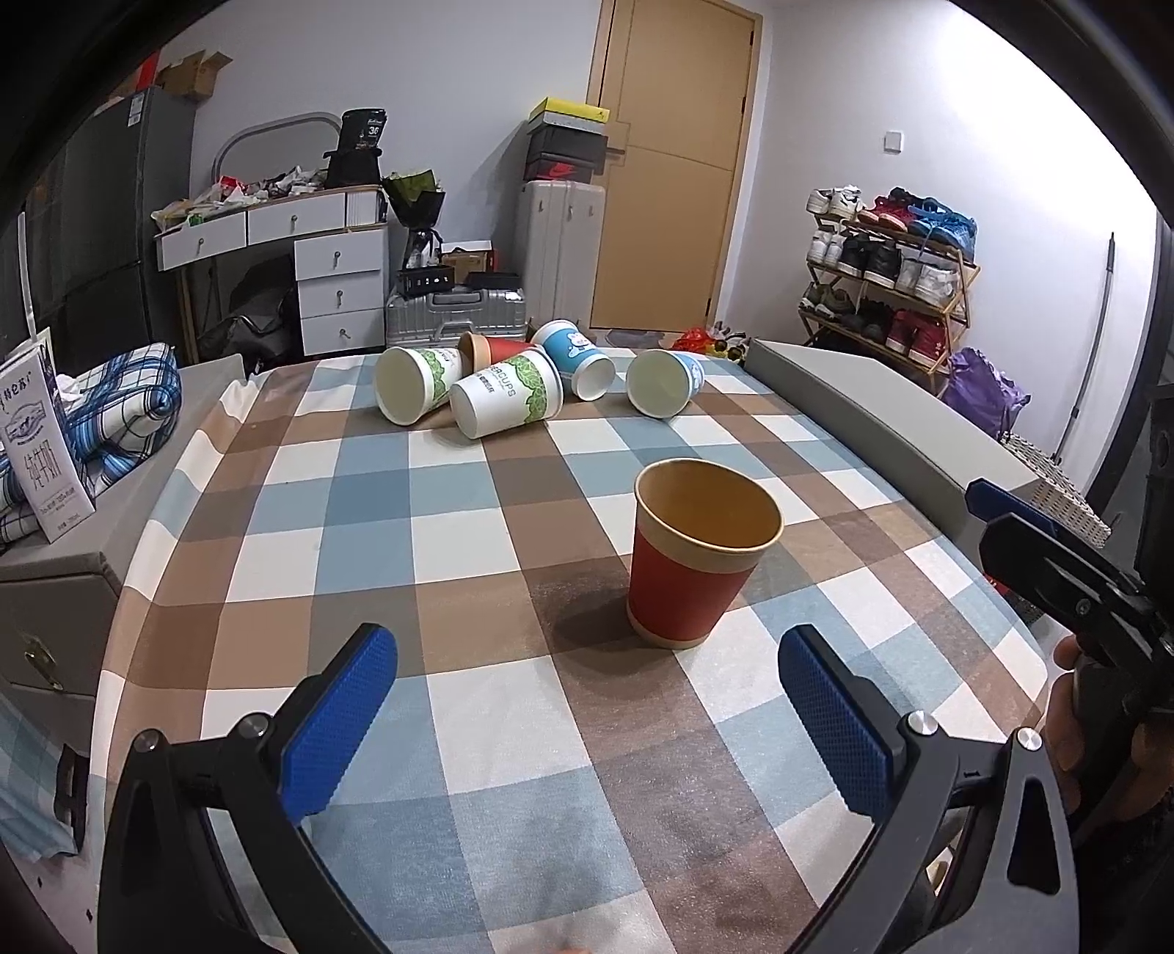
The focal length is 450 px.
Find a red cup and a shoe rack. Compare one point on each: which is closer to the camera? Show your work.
Red cup: at (706, 525), depth ≈ 23.7 cm
Shoe rack: at (955, 316), depth ≈ 99.3 cm
Compare the depths: 23.7 < 99.3
Answer: red cup
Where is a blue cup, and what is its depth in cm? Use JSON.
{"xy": [585, 369], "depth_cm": 44.8}
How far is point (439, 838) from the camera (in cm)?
13.6
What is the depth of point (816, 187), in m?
1.526
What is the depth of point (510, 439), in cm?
38.9
